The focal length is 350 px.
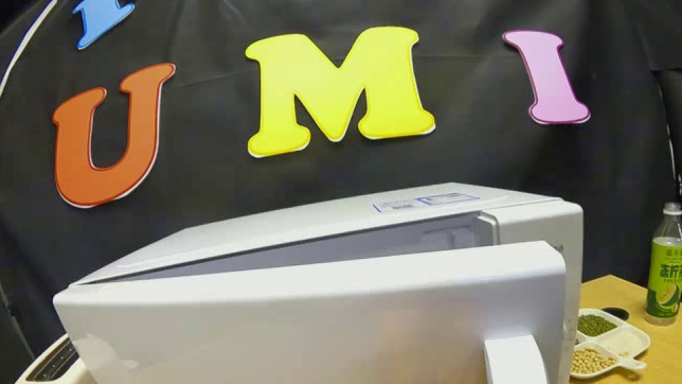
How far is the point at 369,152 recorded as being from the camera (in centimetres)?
61.3

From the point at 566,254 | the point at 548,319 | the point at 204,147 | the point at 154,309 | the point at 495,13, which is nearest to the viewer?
the point at 548,319

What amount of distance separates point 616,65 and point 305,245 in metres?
0.865

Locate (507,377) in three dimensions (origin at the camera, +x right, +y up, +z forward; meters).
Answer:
(0.057, -0.073, 0.091)

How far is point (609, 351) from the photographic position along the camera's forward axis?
0.262m

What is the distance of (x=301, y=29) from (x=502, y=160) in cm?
51.2

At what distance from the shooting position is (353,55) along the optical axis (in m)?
0.621

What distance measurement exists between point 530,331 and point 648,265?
2.490 ft

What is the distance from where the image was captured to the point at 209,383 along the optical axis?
12.6cm

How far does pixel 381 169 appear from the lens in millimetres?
613

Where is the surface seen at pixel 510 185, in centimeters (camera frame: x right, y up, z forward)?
(33.9, 2.7, 62.7)

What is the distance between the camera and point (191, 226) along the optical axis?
0.557m

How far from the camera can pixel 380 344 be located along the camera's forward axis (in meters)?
0.114

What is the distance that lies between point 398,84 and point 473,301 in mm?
593

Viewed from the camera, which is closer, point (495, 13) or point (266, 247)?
point (266, 247)

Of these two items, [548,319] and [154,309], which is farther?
[154,309]

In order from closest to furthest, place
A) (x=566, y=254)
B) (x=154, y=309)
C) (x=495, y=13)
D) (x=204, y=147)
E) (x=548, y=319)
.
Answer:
(x=548, y=319) < (x=154, y=309) < (x=566, y=254) < (x=204, y=147) < (x=495, y=13)

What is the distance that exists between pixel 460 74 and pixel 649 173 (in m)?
0.506

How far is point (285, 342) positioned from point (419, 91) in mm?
609

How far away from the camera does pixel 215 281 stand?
13.3 centimetres

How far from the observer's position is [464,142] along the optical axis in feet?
2.053

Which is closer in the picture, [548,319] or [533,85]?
[548,319]

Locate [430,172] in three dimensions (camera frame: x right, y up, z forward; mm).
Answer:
(164, 44, 619)
